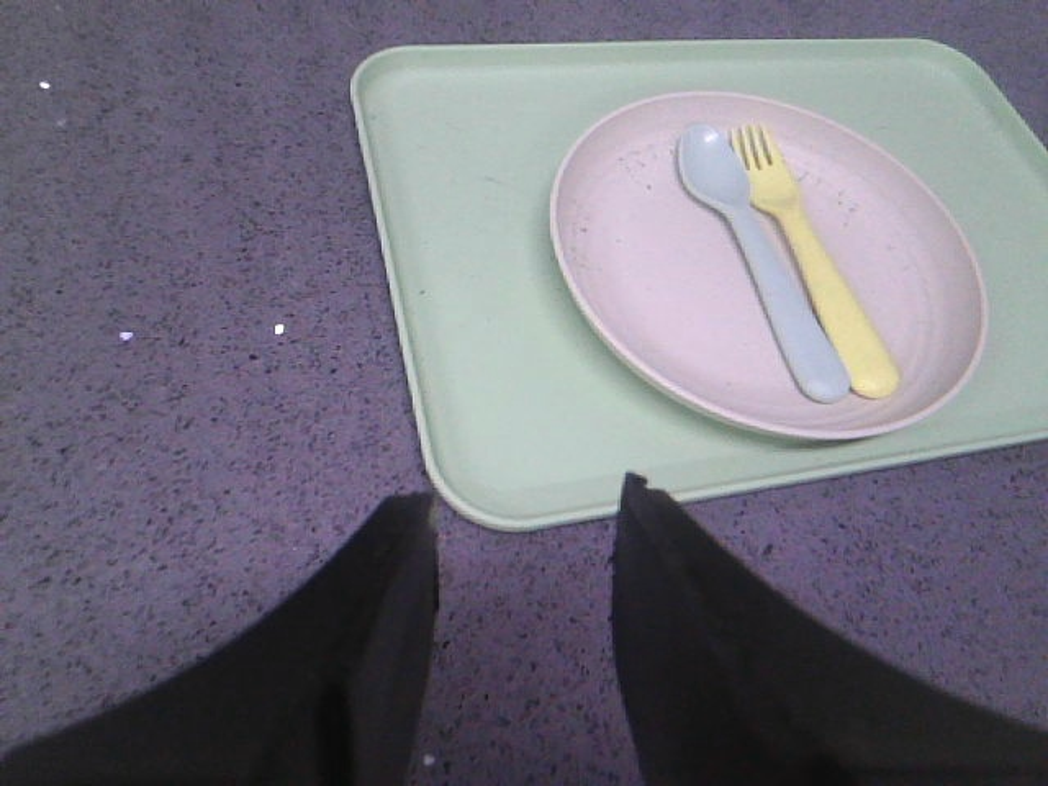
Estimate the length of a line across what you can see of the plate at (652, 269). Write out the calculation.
True span ~ 19.4 cm
Edge pixels: (561, 164), (973, 370)
Apparent span = sqrt((973 - 561)**2 + (370 - 164)**2) = 461 px
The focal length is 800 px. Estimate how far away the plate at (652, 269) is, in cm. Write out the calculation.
Depth = focal length * true span / apparent span = 800 * 19.4 / 461 = 33.7 cm
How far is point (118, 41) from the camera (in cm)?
40.4
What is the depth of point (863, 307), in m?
0.377
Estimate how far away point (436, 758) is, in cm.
25.1
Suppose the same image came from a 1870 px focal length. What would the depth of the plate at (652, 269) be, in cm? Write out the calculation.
Depth = focal length * true span / apparent span = 1870 * 19.4 / 461 = 78.7 cm
